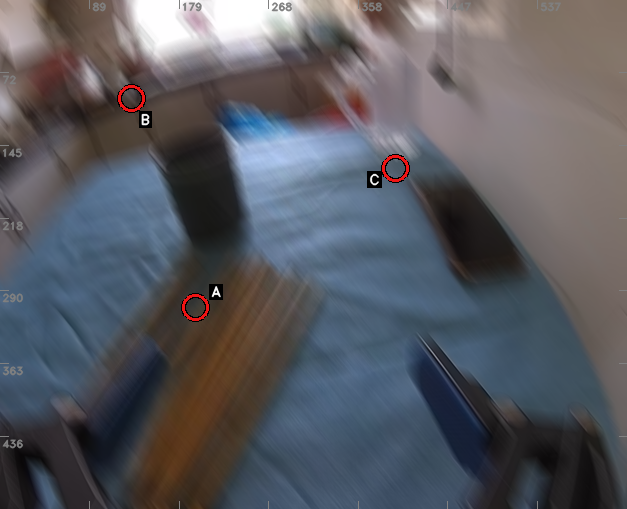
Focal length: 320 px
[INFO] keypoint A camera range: 0.262 m
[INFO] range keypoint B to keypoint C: 1.437 m
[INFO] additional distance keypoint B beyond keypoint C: 0.791 m
